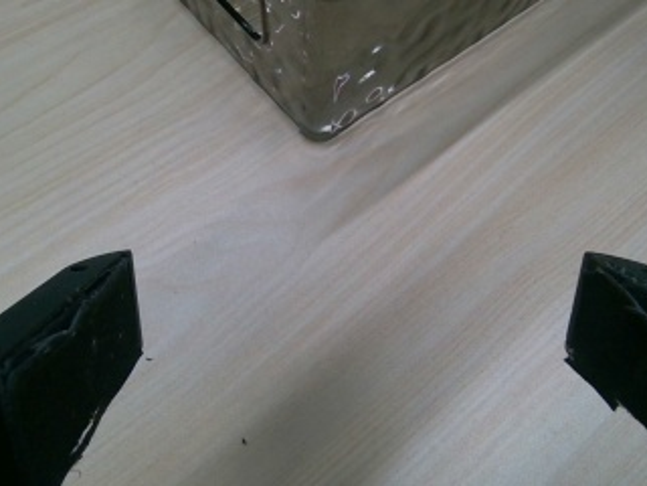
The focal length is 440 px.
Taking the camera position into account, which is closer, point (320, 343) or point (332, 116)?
point (320, 343)

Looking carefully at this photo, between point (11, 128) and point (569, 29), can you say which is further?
point (569, 29)

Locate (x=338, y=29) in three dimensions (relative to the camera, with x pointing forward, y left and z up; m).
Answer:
(0.147, -0.005, 0.071)

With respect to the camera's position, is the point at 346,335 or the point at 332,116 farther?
the point at 332,116

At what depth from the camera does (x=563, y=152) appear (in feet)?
0.664

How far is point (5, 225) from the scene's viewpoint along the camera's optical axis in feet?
0.588

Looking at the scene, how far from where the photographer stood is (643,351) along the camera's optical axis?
0.071 metres

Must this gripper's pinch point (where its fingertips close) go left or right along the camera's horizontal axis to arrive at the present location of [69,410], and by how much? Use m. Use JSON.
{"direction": "left", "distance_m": 0.047}

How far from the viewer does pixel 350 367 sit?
0.164 metres

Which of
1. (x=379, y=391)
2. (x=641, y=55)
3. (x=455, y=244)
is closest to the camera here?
(x=379, y=391)

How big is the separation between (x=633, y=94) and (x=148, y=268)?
0.240 m

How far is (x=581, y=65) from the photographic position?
0.729 ft

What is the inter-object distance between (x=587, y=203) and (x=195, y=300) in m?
0.171

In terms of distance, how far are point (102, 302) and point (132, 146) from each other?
0.139 metres

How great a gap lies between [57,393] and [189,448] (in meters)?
0.100

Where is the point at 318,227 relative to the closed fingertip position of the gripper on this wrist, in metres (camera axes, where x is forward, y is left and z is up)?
(0.071, 0.009, 0.014)

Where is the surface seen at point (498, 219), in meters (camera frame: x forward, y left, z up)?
(0.189, -0.074, 0.010)

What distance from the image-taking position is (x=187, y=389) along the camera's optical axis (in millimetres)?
158

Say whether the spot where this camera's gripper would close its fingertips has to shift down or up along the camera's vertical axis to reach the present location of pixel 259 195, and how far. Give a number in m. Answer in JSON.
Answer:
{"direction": "up", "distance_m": 0.028}

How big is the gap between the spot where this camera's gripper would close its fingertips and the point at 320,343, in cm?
6.2

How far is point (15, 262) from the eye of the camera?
174 millimetres

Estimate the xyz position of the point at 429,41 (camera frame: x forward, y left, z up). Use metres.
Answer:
(0.193, -0.046, 0.088)

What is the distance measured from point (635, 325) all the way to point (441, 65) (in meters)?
0.179

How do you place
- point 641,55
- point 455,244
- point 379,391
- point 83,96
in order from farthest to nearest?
point 641,55 → point 83,96 → point 455,244 → point 379,391

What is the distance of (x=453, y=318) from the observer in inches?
6.76

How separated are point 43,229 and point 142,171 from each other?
0.047 meters

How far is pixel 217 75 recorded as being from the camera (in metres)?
0.212
